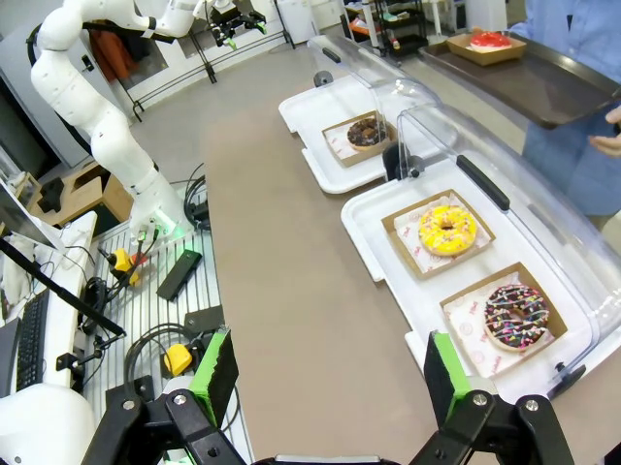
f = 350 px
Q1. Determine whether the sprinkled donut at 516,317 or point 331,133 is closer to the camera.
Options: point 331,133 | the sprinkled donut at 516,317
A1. the sprinkled donut at 516,317

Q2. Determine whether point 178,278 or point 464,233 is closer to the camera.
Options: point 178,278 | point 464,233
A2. point 464,233

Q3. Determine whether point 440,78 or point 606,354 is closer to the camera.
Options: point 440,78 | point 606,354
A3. point 606,354

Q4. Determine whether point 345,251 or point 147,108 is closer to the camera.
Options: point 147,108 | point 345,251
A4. point 345,251

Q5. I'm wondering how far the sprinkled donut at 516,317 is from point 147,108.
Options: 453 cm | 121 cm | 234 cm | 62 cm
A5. 453 cm

